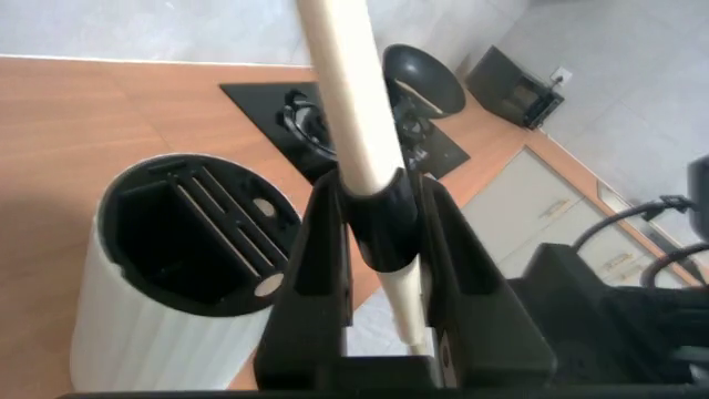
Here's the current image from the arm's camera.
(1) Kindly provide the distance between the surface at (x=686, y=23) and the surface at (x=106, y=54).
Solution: around 191.9 cm
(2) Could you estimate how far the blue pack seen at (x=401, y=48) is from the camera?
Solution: not found
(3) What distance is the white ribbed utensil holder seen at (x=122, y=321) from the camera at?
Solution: around 23.1 cm
